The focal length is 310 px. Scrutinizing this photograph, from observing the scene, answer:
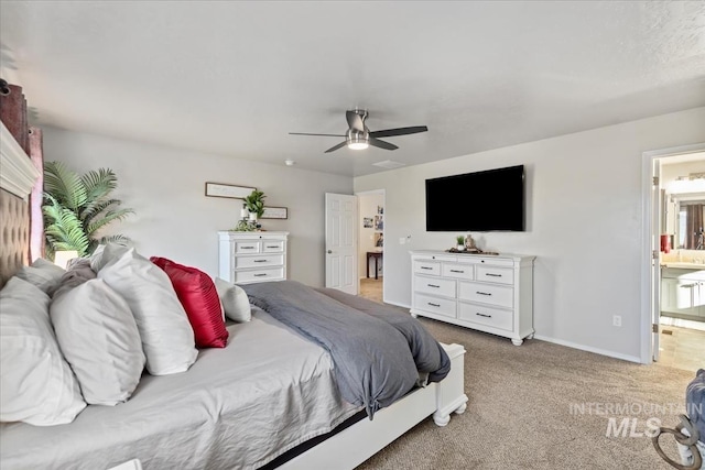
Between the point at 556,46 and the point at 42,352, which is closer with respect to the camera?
the point at 42,352

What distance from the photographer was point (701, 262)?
4094 millimetres

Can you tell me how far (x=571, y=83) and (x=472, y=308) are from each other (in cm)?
258

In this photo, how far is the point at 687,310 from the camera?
4.01 m

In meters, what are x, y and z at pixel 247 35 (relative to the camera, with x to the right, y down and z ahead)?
(-0.59, -1.12, 1.75)

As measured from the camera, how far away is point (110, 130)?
133 inches

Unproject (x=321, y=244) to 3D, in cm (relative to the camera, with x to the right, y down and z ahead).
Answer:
(-57, 18, 566)

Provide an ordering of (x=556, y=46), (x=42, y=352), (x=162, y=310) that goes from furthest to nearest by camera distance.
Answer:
(x=556, y=46), (x=162, y=310), (x=42, y=352)

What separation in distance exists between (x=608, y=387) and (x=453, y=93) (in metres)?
2.69

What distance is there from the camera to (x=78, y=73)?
214 centimetres

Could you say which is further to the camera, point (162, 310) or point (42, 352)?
point (162, 310)

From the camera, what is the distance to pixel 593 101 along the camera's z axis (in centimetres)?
257

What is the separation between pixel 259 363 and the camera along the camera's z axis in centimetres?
135

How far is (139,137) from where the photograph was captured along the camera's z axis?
359 centimetres

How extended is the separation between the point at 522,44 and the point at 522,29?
0.15m

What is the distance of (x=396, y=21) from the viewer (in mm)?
1622

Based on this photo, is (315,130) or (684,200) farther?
(684,200)

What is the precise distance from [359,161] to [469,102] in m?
2.31

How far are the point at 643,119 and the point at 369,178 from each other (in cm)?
375

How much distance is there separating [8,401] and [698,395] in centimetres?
202

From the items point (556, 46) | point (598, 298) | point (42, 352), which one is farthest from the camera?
point (598, 298)

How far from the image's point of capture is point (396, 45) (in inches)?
72.0

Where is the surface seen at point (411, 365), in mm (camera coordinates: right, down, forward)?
(309, 686, 1625)
